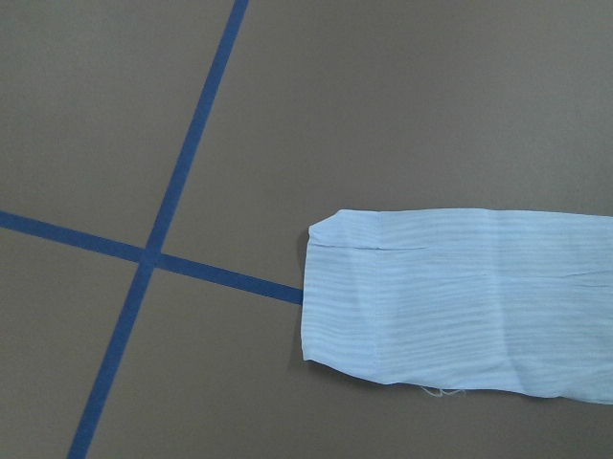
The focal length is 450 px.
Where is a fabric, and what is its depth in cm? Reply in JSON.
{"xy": [445, 298], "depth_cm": 29.8}
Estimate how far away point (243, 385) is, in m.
0.272
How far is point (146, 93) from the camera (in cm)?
31.3
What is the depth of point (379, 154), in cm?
32.2
